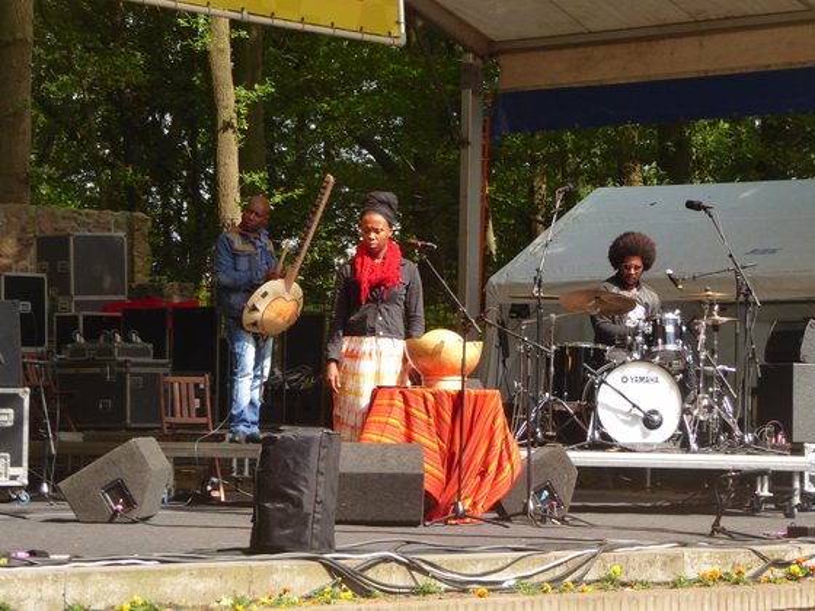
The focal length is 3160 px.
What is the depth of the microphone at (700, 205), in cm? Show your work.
Edges: (684, 204), (712, 208)
Physical size across the line of sight ≈ 17.8 cm
Size in the image = √((712 − 684)² + (208 − 204)²) = 28 px
Distance = focal length × physical size ÷ size in the image = 3160 × 17.8 ÷ 28 = 2008.9 cm
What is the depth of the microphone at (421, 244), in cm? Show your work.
Edges: (406, 242), (437, 248)
Physical size across the line of sight ≈ 17.3 cm
Size in the image = √((437 − 406)² + (248 − 242)²) = 32 px
Distance = focal length × physical size ÷ size in the image = 3160 × 17.3 ÷ 32 = 1708.4 cm
